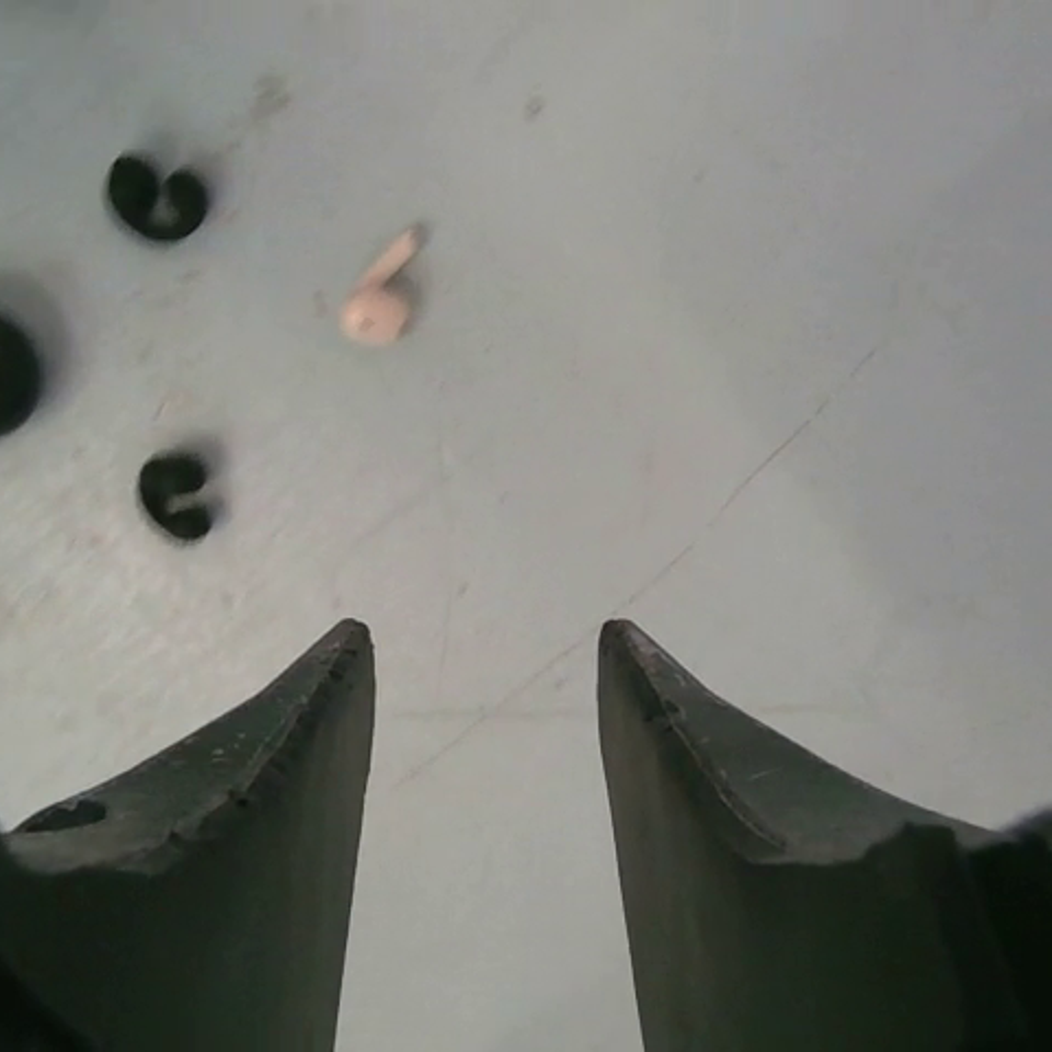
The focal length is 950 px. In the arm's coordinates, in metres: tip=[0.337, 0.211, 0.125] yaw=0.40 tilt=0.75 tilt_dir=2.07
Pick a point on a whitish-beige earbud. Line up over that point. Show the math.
Whitish-beige earbud: at (378, 307)
Spot straight below the gripper: (527, 533)
Offset right in the image ≈ -0.040 m
Offset up in the image ≈ 0.062 m
Image right, in the arm's axes = (cos(yaw), sin(yaw)) = (cos(0.40), sin(0.40)) = (0.921, 0.389)
Image up, in the arm's axes = (-sin(yaw), cos(yaw)) = (-0.389, 0.921)
Move = offset right · image right + offset up · image up = -0.040 · (0.921, 0.389) + 0.062 · (-0.389, 0.921) = (-0.061, 0.042) m
Target = tip + move = (0.337, 0.211) + (-0.061, 0.042) = (0.276, 0.253) m
Distance to move = √((-0.061)² + 0.042²) = 0.074 m
Already lined up (within 0.02 m)? 0.074 ≥ 0.02, so no
